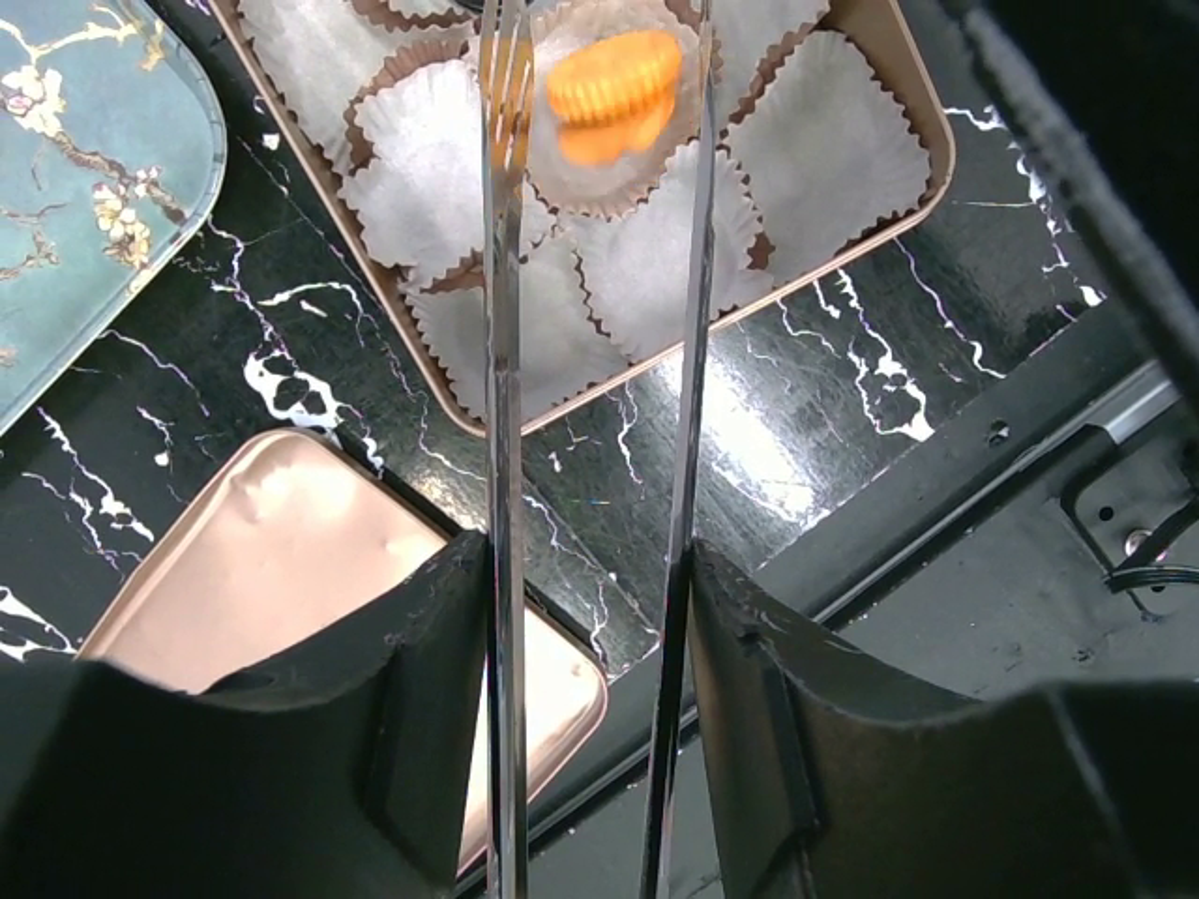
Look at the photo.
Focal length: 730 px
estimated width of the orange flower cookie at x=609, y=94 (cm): 4.4
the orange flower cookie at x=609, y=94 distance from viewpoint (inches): 9.9
